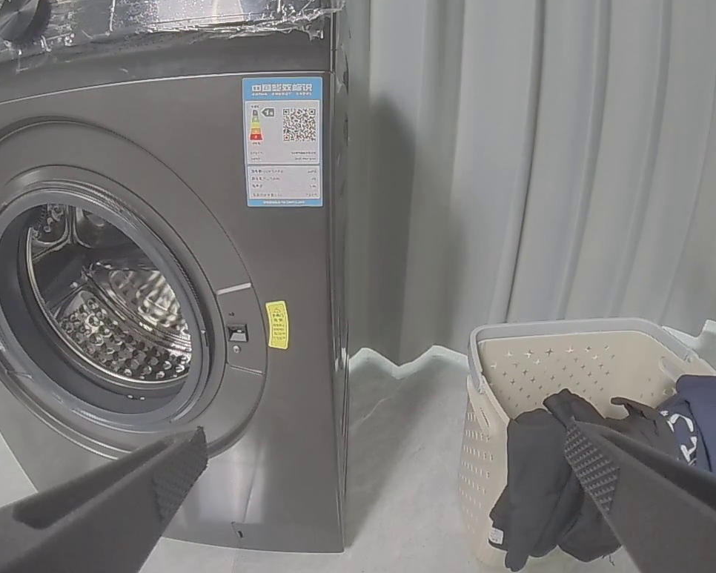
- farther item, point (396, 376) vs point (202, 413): Point (396, 376)
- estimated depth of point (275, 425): 0.451 metres
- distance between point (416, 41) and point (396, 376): 0.841 metres
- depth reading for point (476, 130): 0.843 metres
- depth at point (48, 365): 0.464 metres
